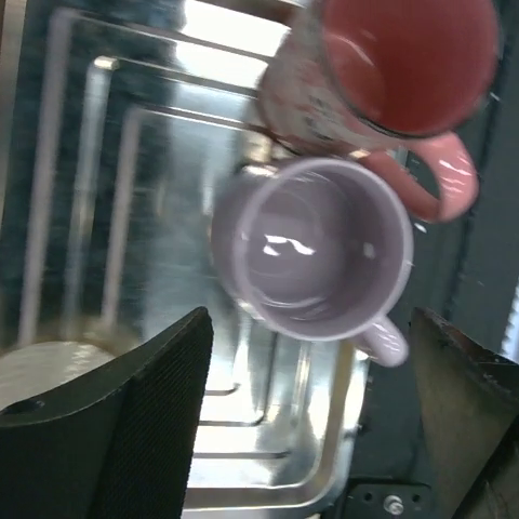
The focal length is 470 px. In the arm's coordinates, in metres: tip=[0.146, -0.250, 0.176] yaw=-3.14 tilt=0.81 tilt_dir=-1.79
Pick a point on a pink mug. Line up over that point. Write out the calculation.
Pink mug: at (377, 78)
Where the gripper would land: (256, 269)
Gap right in the image ≈ 0.074 m
Gap up in the image ≈ 0.120 m
Image right, in the arm's axes = (cos(yaw), sin(yaw)) = (cos(-3.14), sin(-3.14)) = (-1.000, -0.002)
Image up, in the arm's axes = (-sin(yaw), cos(yaw)) = (0.002, -1.000)
Move = gap right · image right + gap up · image up = 0.074 · (-1.000, -0.002) + 0.120 · (0.002, -1.000) = (-0.074, -0.120) m
New position = tip + move = (0.146, -0.250) + (-0.074, -0.120) = (0.072, -0.370) m
Length of the move = √((-0.074)² + (-0.120)²) = 0.141 m
Lined up before the move (within 0.02 m)? 0.141 ≥ 0.02, so no
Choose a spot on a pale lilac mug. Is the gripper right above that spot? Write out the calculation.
Pale lilac mug: at (310, 226)
Where the gripper would land: (256, 269)
Gap right in the image ≈ 0.037 m
Gap up in the image ≈ 0.027 m
Image right, in the arm's axes = (cos(yaw), sin(yaw)) = (cos(-3.14), sin(-3.14)) = (-1.000, -0.002)
Image up, in the arm's axes = (-sin(yaw), cos(yaw)) = (0.002, -1.000)
Move = gap right · image right + gap up · image up = 0.037 · (-1.000, -0.002) + 0.027 · (0.002, -1.000) = (-0.037, -0.027) m
New position = tip + move = (0.146, -0.250) + (-0.037, -0.027) = (0.109, -0.277) m
Length of the move = √((-0.037)² + (-0.027)²) = 0.046 m
Lined up (within 0.02 m)? 0.046 ≥ 0.02, so no
